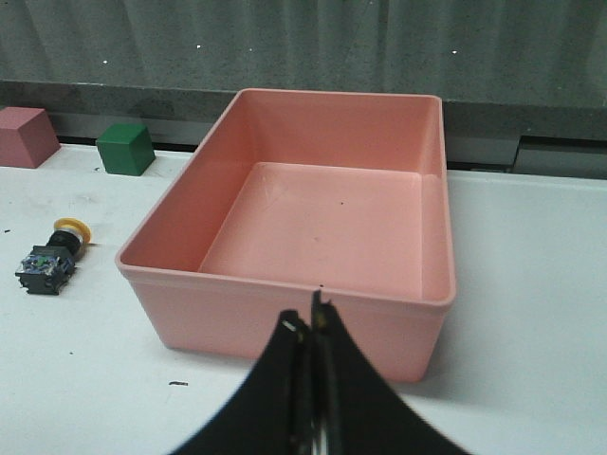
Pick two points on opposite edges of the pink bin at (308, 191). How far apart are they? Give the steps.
Actual size ≈ 23.9 cm
Opposite edges: (139, 227), (450, 239)
Size in the image = √((450 - 139)² + (239 - 227)²) = 311 px
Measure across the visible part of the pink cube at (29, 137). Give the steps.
Actual size ≈ 8.1 cm
Opposite edges: (29, 108), (29, 167)
Size in the image = 167 - 108 = 59 px
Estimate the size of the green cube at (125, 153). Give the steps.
Actual size ≈ 6.5 cm
Opposite edges: (125, 124), (125, 173)
Size in the image = 173 - 124 = 49 px
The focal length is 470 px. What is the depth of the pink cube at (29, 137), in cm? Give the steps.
Depth = focal length · actual size / size in the image = 470 · 8.1 / 59 = 64.5 cm
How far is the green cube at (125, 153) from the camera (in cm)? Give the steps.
Depth = focal length · actual size / size in the image = 470 · 6.5 / 49 = 62.3 cm
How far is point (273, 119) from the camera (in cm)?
58.5
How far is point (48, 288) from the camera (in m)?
0.453
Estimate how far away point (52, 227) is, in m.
0.545
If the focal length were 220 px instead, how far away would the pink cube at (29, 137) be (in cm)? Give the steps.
Depth = focal length · actual size / size in the image = 220 · 8.1 / 59 = 30.2 cm
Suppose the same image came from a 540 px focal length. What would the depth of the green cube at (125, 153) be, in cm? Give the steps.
Depth = focal length · actual size / size in the image = 540 · 6.5 / 49 = 71.6 cm
